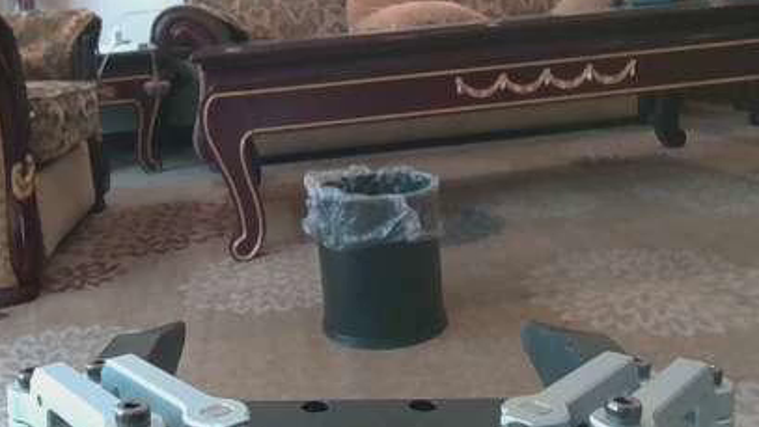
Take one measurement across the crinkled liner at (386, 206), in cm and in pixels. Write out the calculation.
Real size ≈ 22.2 cm
Edge pixels: (306, 210), (436, 204)
Size in pixels = √((436 − 306)² + (210 − 204)²) = 130 px
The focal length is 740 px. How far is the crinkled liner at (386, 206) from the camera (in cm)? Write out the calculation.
Distance from the camera = focal length × real size / size in pixels = 740 × 22.2 / 130 = 126.4 cm
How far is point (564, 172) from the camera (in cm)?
239.5
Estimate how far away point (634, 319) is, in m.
1.26
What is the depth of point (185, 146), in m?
3.63
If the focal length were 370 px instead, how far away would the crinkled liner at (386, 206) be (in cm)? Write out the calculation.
Distance from the camera = focal length × real size / size in pixels = 370 × 22.2 / 130 = 63.2 cm
